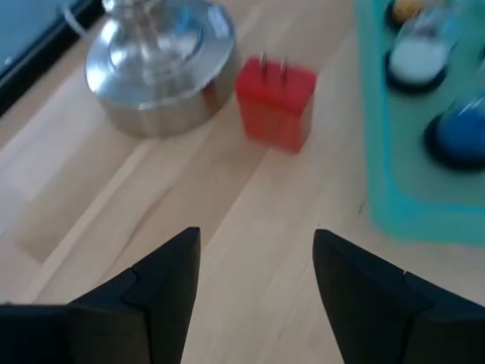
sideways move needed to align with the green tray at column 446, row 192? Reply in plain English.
The TCP must translate sideways to align with the green tray at column 446, row 192, by 12.9 cm to the right.

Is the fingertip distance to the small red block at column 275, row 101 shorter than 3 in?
no

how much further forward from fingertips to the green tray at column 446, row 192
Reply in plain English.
The gripper's remaining advance to be level with the green tray at column 446, row 192 is 9.5 cm.

